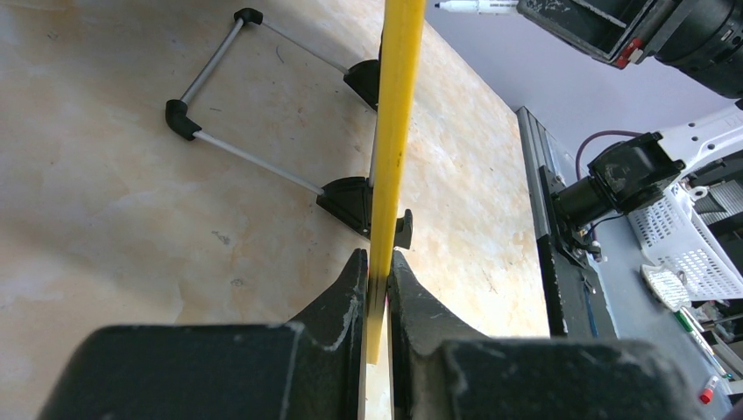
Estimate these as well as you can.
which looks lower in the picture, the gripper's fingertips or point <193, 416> point <193, 416>
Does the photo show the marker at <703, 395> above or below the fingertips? below
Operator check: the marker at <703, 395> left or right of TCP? right
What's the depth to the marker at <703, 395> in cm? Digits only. 3.1
